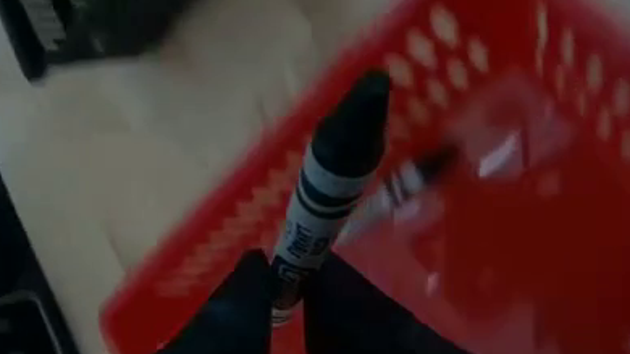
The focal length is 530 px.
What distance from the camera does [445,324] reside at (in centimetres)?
16.1

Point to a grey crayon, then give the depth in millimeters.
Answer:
[323,199], 72 millimeters

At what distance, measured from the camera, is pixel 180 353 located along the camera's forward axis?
2.43 inches

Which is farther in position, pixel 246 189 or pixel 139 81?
pixel 139 81

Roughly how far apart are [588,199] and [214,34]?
0.452ft

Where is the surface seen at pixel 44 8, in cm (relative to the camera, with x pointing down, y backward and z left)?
(-6.9, -20.0, 11.0)

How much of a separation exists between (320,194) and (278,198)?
75mm

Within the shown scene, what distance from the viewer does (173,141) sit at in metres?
0.215

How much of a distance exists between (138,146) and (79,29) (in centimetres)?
6.4

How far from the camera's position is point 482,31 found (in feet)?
0.431

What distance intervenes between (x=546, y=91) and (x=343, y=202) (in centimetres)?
9.4

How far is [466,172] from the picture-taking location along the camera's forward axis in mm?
156

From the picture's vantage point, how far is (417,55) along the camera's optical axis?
0.127 m

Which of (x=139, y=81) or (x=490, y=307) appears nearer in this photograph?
(x=490, y=307)

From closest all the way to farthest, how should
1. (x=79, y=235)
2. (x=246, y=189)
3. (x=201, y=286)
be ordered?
1. (x=246, y=189)
2. (x=201, y=286)
3. (x=79, y=235)

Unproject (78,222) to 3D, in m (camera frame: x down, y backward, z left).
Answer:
(0.023, -0.247, 0.117)

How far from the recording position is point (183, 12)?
210 millimetres

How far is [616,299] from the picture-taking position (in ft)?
0.462
